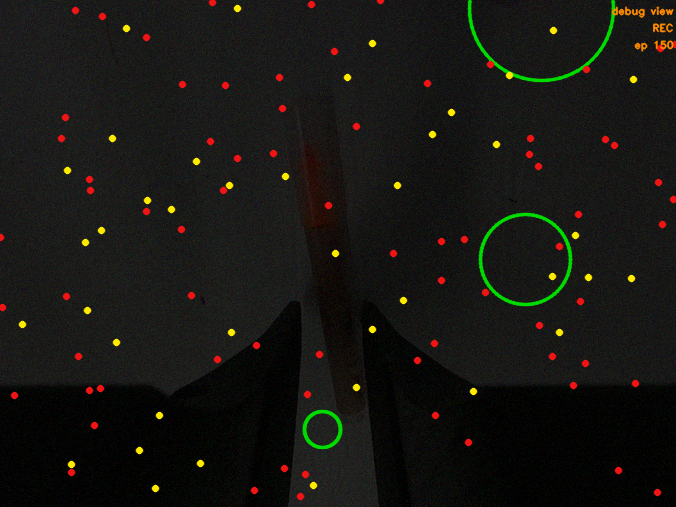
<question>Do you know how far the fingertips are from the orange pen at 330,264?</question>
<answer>1.9 cm.</answer>
